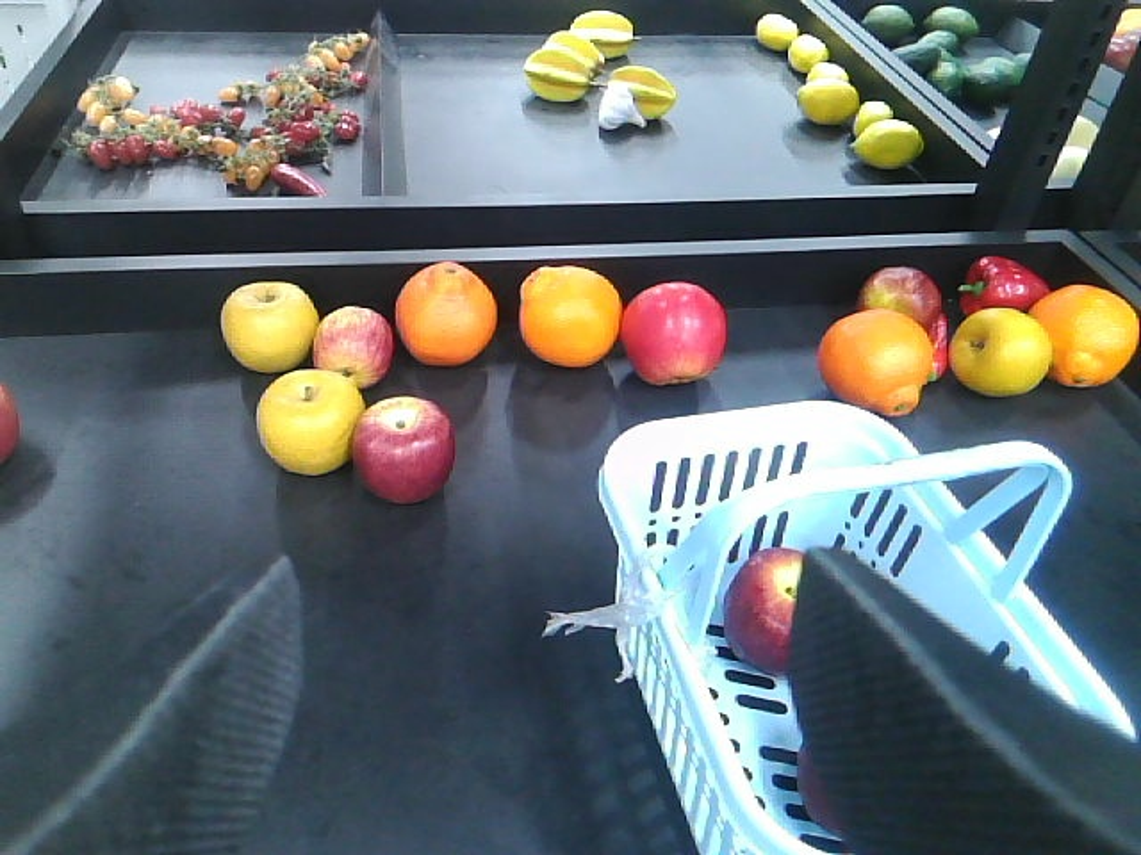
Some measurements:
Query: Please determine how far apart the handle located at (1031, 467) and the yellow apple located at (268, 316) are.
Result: ~0.575 meters.
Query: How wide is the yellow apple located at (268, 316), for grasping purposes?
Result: ~0.077 meters.
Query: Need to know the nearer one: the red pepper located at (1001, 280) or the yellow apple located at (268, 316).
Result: The yellow apple.
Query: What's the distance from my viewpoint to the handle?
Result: ~0.425 meters.
